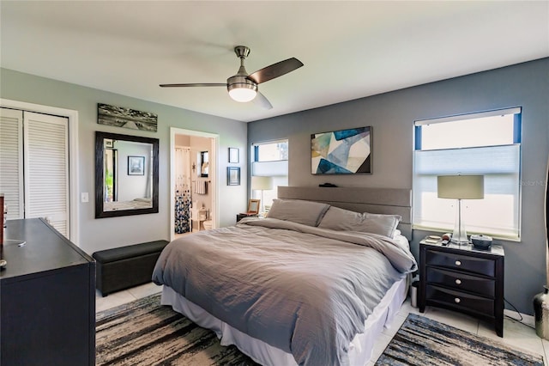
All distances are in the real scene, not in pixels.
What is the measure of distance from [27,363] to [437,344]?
105 inches

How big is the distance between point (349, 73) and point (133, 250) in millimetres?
3447

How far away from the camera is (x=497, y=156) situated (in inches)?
107

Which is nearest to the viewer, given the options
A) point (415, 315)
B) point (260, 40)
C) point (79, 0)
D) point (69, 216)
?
point (79, 0)

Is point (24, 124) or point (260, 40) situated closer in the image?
point (260, 40)

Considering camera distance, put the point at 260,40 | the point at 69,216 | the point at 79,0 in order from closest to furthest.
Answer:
the point at 79,0
the point at 260,40
the point at 69,216

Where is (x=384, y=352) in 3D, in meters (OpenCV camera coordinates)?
(0.88, 1.35, 2.08)

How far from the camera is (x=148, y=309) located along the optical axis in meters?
2.77

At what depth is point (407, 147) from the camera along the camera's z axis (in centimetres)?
330

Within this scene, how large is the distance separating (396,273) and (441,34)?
6.68 ft

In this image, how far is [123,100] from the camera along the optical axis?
11.9ft

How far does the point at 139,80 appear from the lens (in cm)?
307

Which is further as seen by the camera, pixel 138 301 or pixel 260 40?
pixel 138 301

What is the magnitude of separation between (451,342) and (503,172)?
176 centimetres

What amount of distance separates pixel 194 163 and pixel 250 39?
4.59 meters

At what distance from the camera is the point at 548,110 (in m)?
2.45

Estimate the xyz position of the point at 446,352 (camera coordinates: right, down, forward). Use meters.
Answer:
(1.37, 1.35, 2.09)

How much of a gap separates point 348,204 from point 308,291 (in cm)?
230

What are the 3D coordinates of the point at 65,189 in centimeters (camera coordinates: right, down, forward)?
(-259, 8, 324)

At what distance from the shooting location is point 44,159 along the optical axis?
10.1 ft

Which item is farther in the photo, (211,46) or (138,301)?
(138,301)

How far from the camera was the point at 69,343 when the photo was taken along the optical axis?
893 mm

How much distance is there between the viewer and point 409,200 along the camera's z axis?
3.21 meters
